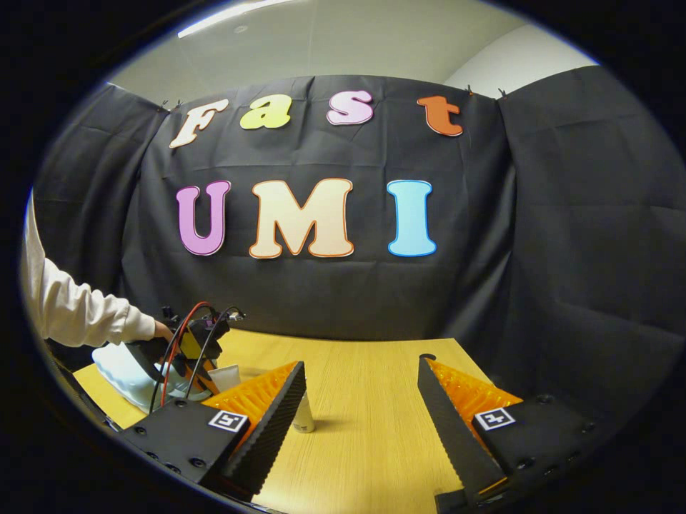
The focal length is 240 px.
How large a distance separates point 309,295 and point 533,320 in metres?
0.839

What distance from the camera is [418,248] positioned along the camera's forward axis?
0.756 meters

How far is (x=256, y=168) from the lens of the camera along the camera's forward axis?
2.699ft

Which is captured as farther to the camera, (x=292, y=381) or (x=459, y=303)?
(x=459, y=303)

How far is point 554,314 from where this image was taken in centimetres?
49.0

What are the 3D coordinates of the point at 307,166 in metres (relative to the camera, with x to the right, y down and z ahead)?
(-0.148, -0.408, 0.839)

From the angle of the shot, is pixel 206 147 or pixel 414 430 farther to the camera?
pixel 206 147

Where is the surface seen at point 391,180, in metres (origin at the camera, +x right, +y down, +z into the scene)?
(0.177, -0.328, 0.804)

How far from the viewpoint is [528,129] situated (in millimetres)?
540

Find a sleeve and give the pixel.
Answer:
[78,311]

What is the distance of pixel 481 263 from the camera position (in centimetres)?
73.7

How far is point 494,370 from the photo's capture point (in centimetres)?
73.7

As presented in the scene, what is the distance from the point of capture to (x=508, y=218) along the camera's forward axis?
0.707 m

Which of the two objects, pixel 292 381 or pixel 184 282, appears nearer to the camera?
pixel 292 381

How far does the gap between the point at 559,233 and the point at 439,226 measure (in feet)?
1.469

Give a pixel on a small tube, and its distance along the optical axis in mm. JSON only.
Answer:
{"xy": [302, 416], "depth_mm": 308}

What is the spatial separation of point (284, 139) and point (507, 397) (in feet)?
3.502

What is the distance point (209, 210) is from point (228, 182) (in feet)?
0.499

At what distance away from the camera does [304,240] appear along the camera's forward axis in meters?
0.789
